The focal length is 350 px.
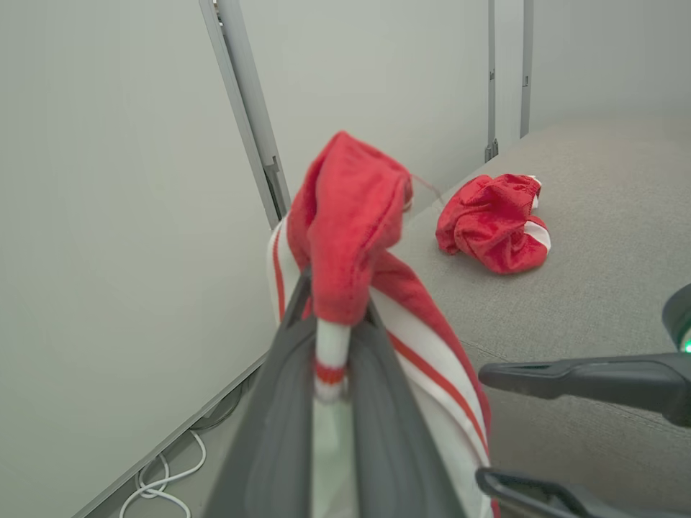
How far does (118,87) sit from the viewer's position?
1.649ft

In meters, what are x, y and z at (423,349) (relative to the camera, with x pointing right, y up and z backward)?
(0.025, -0.029, -0.113)

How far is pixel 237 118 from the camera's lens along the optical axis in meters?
0.653

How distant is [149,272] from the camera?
0.599m

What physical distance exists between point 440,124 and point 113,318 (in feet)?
3.318

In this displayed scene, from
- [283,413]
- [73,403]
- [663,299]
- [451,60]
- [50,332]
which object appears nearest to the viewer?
[283,413]

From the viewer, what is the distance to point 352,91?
817 millimetres

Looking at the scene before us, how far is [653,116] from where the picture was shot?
0.850 metres

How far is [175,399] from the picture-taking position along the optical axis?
692 millimetres

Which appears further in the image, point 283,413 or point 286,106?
point 286,106

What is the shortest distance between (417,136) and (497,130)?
19.30 inches

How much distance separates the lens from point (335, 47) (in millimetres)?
749

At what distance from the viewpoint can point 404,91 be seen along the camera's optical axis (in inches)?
37.01

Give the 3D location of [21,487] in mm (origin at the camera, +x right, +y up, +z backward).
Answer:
(-509, -361, -521)

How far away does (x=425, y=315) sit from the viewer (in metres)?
0.115

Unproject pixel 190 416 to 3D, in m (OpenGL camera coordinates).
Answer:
(-0.322, -0.329, -0.727)

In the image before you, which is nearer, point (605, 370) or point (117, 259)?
point (605, 370)

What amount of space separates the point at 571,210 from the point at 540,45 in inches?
33.71

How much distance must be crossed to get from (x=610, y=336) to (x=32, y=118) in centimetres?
74.4

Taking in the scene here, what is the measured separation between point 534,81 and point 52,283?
1.405 metres

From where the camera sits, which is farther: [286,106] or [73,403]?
[286,106]

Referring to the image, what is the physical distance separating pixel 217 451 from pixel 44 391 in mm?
349

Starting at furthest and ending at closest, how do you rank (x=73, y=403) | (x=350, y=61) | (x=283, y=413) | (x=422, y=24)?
(x=422, y=24) > (x=350, y=61) > (x=73, y=403) > (x=283, y=413)
